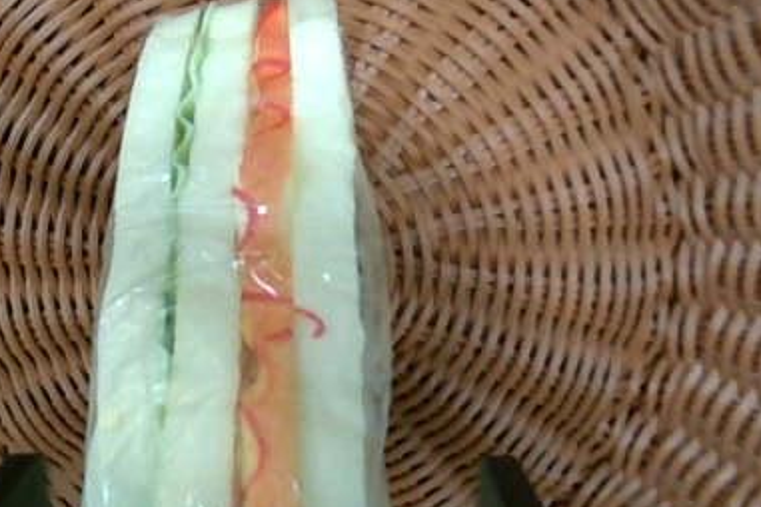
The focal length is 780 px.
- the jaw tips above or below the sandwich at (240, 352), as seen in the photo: below
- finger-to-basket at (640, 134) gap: 130 mm
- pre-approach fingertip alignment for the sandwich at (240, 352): left by 3 mm and up by 33 mm
